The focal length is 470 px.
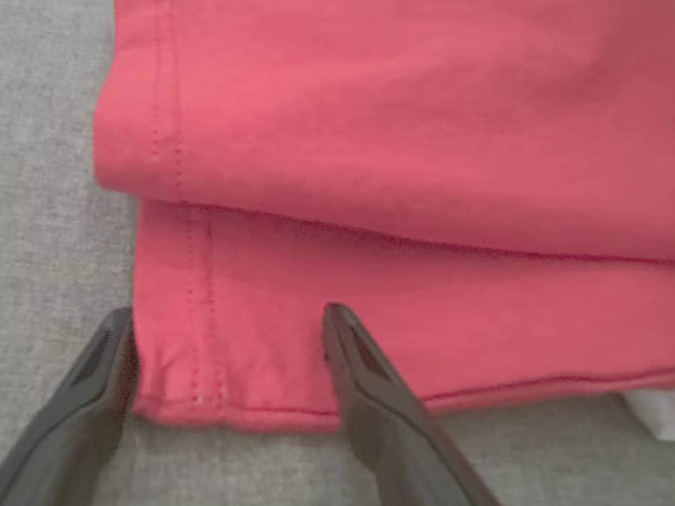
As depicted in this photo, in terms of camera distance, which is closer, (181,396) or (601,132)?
(181,396)

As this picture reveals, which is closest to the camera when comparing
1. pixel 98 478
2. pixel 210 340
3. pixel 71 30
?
pixel 98 478

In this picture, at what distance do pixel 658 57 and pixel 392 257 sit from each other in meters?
0.110

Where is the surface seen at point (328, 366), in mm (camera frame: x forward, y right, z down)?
(97, -2, 23)

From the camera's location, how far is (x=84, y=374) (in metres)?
0.074

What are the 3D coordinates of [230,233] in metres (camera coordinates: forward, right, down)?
(0.112, -0.026, -0.005)

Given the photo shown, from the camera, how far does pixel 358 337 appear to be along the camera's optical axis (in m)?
0.096

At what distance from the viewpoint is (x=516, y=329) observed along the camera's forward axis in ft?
0.407

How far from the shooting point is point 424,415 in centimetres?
7.9

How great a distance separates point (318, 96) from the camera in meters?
0.119

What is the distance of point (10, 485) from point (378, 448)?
0.057m

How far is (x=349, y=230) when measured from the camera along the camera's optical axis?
12.7cm

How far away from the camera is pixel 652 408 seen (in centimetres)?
12.9

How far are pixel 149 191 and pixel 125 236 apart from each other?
1.3cm

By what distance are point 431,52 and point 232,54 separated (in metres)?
0.054

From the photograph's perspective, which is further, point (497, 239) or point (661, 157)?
point (661, 157)

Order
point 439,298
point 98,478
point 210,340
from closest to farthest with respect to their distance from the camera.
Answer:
1. point 98,478
2. point 210,340
3. point 439,298

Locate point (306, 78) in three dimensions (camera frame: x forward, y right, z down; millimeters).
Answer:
(124, -8, -45)

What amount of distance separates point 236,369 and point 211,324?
1.1 cm

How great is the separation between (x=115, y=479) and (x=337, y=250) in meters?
0.074

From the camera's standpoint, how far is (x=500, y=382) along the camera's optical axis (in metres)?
0.113

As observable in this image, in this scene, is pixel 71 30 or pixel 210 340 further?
pixel 71 30

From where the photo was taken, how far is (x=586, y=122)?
0.147 meters
